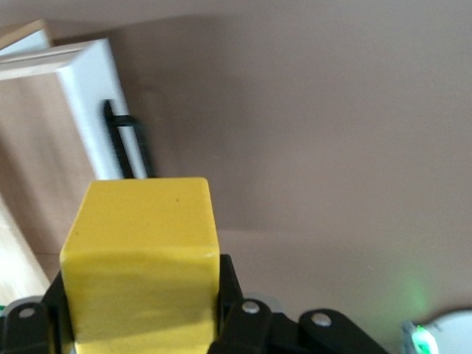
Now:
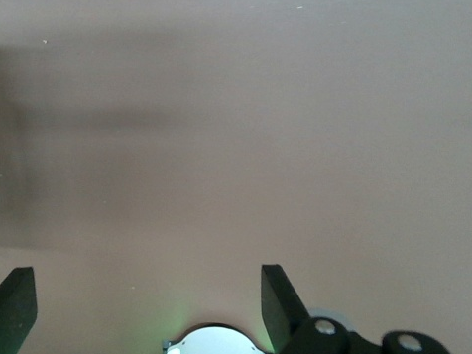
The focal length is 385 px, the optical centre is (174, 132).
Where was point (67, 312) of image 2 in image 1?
[289, 290]
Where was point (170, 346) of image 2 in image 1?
[413, 327]
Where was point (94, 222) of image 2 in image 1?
[327, 200]
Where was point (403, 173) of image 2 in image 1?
out of view
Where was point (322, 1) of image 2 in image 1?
out of view
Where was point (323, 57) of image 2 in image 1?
out of view
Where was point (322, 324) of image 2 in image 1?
on the gripper
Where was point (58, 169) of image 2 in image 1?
[284, 145]
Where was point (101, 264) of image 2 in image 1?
[333, 243]
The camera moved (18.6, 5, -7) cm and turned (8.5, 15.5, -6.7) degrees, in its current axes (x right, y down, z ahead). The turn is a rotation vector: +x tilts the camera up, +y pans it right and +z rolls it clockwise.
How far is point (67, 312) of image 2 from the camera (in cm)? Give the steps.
Same point in image 1: (289, 290)
Lens distortion: small
With the camera's turn undone = (289, 290) rotated by (-8.5, -15.5, 6.7) degrees = (163, 361)
Shift in x = 163 − 67 = 96 px
Pixels from centre = 163 − 174 = -11 px
Depth = (focal length × move right − pixels from centre × move ahead) ÷ shift = (385 × 18.6 − (-11) × (-7)) ÷ 96 = (7161 − 77) ÷ 96 = 7084 ÷ 96 = 73.8 cm
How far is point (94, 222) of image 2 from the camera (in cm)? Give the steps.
Same point in image 1: (327, 200)
Lens distortion: small
With the camera's turn undone = (327, 200) rotated by (-8.5, -15.5, 6.7) degrees = (207, 266)
Shift in x = 207 − 94 = 113 px
Pixels from centre = 207 − 174 = 33 px
Depth = (focal length × move right − pixels from centre × move ahead) ÷ shift = (385 × 18.6 − 33 × (-7)) ÷ 113 = (7161 − (-231)) ÷ 113 = 7392 ÷ 113 = 65.4 cm
